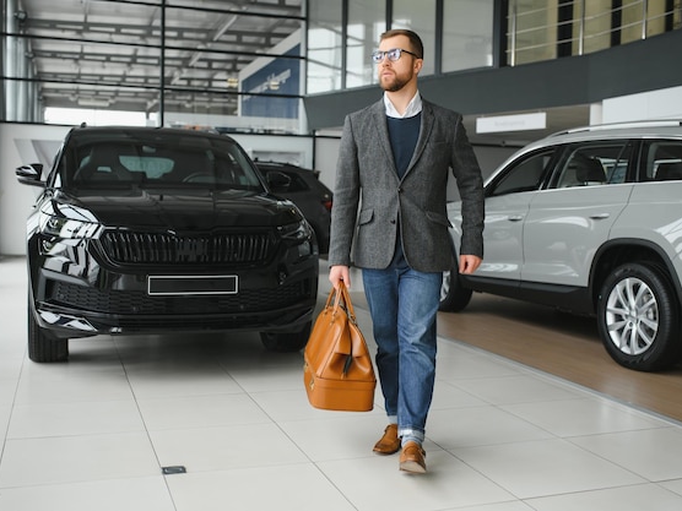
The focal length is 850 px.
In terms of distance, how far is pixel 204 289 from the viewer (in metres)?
4.89

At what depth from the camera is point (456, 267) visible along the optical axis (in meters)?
7.84

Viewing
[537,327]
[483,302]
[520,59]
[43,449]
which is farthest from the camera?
[520,59]

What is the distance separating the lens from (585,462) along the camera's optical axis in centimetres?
365

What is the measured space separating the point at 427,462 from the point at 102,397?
1.95 m

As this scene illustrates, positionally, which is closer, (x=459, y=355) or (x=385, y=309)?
(x=385, y=309)

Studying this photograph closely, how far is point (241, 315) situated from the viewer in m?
5.00

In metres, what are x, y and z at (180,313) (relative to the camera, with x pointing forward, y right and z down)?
(4.88, -0.92, 0.33)

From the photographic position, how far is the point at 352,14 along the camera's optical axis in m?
16.5

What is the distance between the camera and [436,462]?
363 cm

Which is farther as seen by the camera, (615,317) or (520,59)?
(520,59)

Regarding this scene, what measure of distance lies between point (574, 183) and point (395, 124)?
10.7 ft

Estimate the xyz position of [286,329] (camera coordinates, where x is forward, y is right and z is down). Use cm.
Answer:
(522, -33, 45)

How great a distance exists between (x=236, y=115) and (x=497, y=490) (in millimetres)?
14842

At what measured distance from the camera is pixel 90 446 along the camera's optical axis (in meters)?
3.75

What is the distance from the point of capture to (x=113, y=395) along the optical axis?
4697 millimetres

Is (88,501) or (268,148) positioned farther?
(268,148)

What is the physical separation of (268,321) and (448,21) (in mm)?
10119

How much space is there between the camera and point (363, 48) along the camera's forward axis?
16107 mm

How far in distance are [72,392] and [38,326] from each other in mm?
789

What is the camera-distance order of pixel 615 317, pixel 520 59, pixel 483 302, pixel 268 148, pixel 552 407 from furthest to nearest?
pixel 268 148
pixel 520 59
pixel 483 302
pixel 615 317
pixel 552 407

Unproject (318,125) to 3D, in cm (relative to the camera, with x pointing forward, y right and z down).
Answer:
(1711, -46, -261)

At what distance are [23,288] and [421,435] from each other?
757 cm
